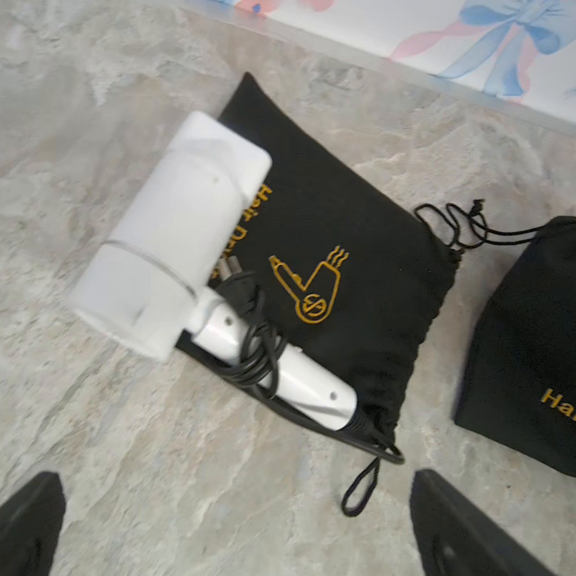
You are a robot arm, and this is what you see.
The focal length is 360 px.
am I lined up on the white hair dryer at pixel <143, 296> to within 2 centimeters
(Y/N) N
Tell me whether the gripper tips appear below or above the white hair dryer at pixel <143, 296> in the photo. below
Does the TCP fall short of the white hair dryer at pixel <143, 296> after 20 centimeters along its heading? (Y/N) N
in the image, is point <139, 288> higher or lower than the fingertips higher
